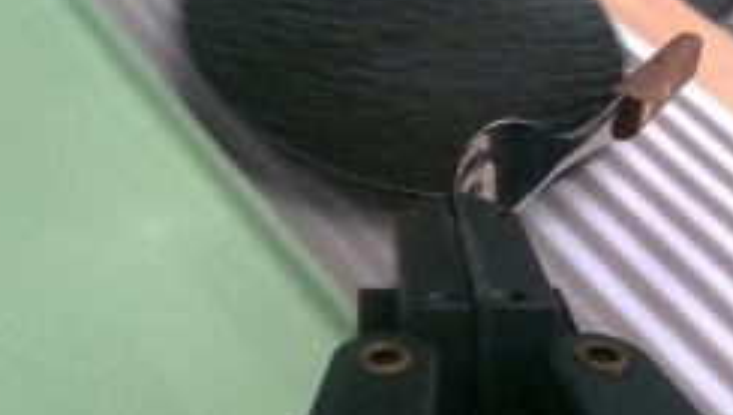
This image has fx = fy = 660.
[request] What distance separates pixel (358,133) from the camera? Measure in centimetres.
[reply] The depth is 27cm.
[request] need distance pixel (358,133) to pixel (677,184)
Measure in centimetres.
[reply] Close to 15cm.
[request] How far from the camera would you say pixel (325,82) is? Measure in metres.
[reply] Somewhere near 0.28m.
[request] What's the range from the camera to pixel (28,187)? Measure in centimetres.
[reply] The camera is 24cm from pixel (28,187).
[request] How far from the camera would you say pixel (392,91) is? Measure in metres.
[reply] Roughly 0.29m.
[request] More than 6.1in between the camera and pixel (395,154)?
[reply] yes
